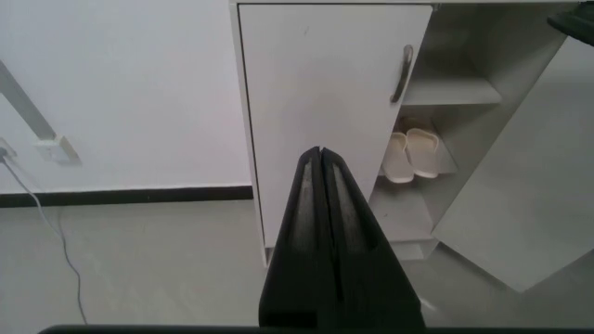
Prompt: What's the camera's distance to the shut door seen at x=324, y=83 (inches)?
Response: About 17.9 inches

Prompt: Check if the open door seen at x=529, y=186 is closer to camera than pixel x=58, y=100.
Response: Yes

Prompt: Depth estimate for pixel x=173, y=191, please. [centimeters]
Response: About 104.9 centimeters

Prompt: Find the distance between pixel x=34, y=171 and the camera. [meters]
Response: About 0.944 meters

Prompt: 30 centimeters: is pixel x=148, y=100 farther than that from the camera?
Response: Yes

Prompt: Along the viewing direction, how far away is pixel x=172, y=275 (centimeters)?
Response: About 93.2 centimeters

